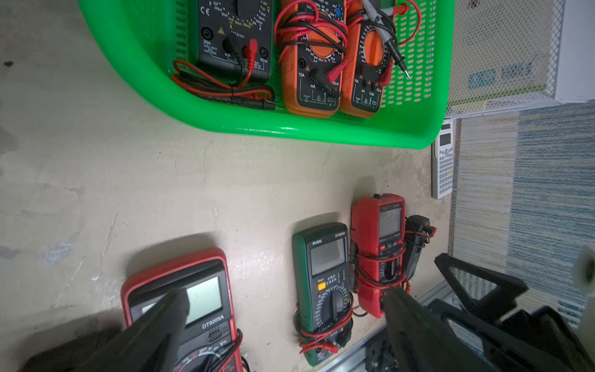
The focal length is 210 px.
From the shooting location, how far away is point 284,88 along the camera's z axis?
0.23 meters

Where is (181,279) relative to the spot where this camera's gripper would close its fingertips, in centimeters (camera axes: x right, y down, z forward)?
(-9.4, 3.1, 8.9)

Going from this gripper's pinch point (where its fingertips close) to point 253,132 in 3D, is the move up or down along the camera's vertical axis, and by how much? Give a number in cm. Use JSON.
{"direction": "up", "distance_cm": 8.1}

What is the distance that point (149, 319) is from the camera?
7.4 cm

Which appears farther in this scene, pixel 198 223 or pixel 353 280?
pixel 353 280

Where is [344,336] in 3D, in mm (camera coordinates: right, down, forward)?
(80, 205, 292)

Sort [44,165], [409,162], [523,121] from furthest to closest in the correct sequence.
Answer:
[523,121]
[409,162]
[44,165]

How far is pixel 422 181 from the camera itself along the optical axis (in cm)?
46.1

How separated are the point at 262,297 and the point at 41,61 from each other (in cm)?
28.8

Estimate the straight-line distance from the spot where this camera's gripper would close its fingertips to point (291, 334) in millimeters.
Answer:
252

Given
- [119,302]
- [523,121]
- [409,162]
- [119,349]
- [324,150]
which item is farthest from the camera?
[523,121]

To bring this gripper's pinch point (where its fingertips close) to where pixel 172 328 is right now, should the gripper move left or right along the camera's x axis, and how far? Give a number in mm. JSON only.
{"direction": "left", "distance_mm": 46}

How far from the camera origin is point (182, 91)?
122mm

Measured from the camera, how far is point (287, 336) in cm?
29.0

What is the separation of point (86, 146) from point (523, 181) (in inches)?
30.65

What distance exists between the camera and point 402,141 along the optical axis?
0.24 metres

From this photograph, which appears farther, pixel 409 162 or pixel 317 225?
pixel 409 162

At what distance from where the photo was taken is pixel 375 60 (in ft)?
0.89

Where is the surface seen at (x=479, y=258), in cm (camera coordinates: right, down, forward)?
(51.3, 19.5, 55.4)

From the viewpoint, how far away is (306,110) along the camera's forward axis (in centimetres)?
23.1

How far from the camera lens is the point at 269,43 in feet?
0.68

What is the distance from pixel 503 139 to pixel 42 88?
31.31 inches

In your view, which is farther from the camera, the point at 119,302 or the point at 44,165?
the point at 119,302

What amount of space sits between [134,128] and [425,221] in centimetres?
44.8

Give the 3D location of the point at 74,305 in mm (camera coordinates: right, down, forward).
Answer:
(-174, 96, 170)

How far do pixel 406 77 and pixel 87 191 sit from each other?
1.306 ft
